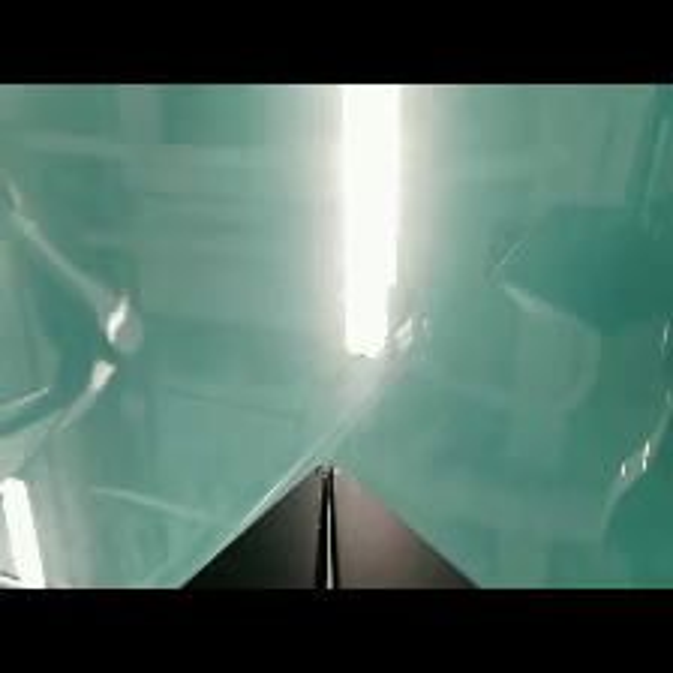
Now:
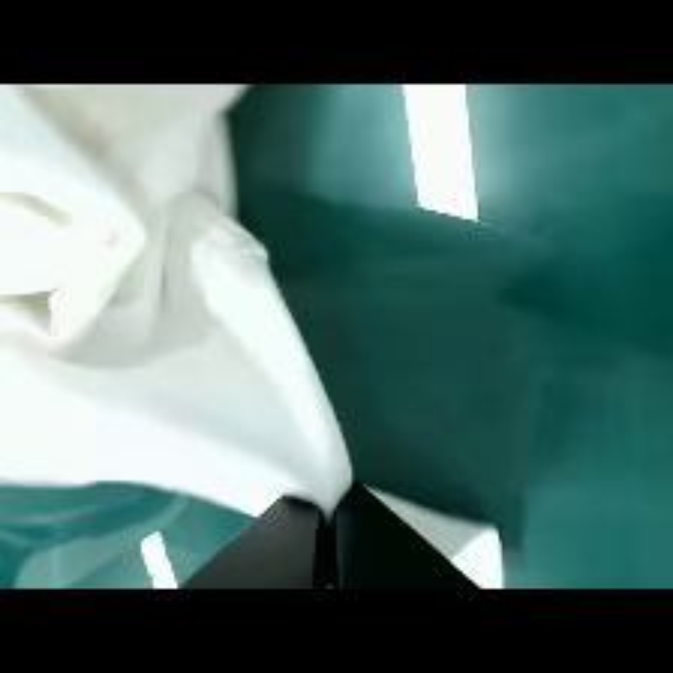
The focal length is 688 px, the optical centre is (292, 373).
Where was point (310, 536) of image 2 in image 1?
on the gripper
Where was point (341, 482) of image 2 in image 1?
moved
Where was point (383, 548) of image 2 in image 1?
on the gripper
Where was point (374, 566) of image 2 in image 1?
on the gripper
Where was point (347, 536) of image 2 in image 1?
on the gripper
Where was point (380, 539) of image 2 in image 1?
on the gripper
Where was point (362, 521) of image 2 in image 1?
on the gripper
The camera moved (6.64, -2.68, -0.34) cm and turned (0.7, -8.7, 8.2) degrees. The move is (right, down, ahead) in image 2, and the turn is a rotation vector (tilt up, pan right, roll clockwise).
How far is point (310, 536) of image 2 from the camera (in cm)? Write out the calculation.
Same point in image 1: it moves with the camera, so can't triangulate
Depth ~ 12.9 cm
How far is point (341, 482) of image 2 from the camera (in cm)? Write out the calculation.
Same point in image 1: it moved, so can't triangulate
Depth ~ 15.0 cm
